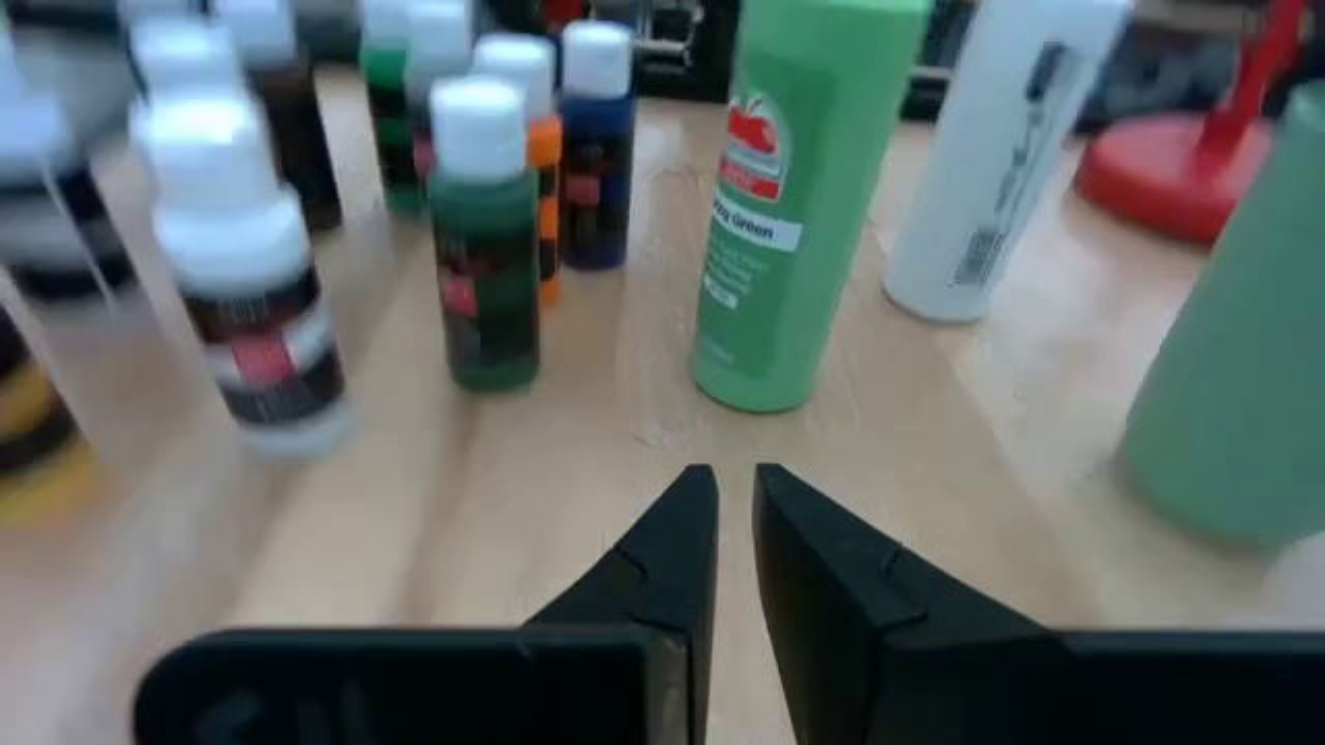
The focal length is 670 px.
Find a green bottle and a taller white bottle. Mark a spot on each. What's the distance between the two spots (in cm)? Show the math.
Green bottle: at (816, 90), depth ≈ 17.5 cm
Taller white bottle: at (1038, 48), depth ≈ 23.4 cm
Offset across the image ≈ 10.0 cm
Depth offset = 23.4 - 17.5 = 5.9 cm
Straight-line distance = √(offset across the image² + depth offset²) = √(10.0² + 5.9²) = 11.6 cm
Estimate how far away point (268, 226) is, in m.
0.169
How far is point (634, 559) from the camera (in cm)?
7.1
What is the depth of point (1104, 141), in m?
0.454
